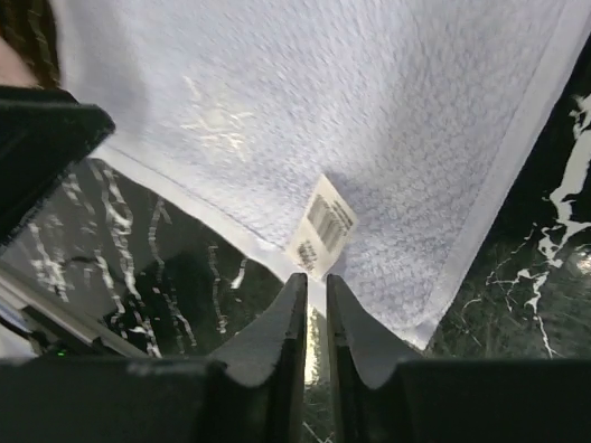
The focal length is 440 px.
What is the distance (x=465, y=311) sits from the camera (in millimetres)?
165

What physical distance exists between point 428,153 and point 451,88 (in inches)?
0.91

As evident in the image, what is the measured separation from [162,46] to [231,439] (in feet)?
0.64

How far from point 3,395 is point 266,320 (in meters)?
0.07

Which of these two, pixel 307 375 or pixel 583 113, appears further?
pixel 307 375

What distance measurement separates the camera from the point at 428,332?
0.18m

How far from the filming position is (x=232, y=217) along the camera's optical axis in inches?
8.89

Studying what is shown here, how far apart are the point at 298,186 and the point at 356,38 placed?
2.59 inches

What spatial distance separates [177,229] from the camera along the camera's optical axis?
26.2 cm

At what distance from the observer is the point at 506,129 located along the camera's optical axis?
0.13m

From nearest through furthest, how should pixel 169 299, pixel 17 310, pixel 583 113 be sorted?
pixel 583 113
pixel 169 299
pixel 17 310

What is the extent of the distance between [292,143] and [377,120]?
0.134 feet

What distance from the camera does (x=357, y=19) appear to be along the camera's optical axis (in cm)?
14.5

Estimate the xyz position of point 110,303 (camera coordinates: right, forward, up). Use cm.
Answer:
(-15.2, 36.8, -6.8)

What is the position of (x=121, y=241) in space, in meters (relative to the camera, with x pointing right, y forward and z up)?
(-0.120, 0.310, -0.014)

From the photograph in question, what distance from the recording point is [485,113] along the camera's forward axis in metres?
0.13

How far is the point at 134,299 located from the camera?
1.101 feet

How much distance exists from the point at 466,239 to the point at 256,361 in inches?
4.05

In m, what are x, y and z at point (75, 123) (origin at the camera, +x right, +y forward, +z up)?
(-0.089, 0.184, 0.040)

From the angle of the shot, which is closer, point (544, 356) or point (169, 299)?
point (544, 356)

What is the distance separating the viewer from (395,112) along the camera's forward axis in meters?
0.15

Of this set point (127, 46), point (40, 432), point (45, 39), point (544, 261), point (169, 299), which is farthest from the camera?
point (169, 299)

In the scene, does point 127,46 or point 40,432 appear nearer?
point 40,432
